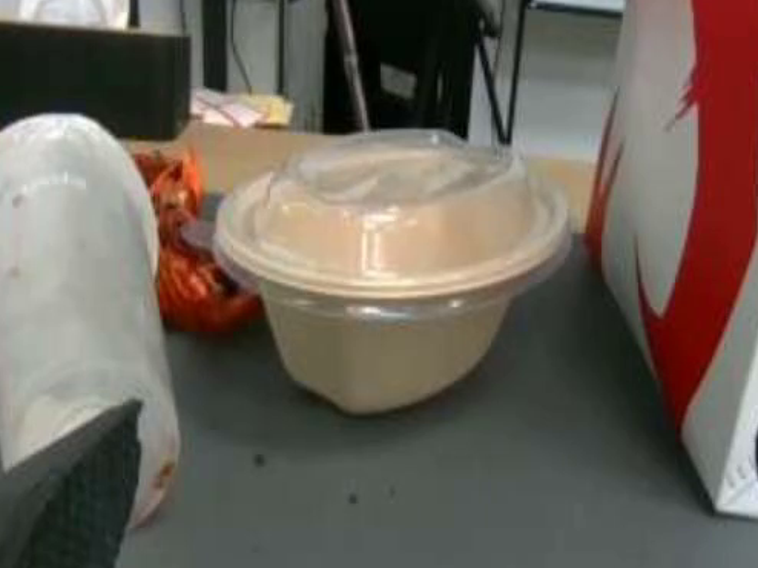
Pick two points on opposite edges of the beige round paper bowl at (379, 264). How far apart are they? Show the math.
True size ≈ 14.3 cm
Edge pixels: (273, 330), (528, 173)
Apparent size = √((528 - 273)² + (330 - 173)²) = 299 px
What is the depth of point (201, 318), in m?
0.40
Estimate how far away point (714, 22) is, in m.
0.31
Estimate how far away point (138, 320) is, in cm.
29.2
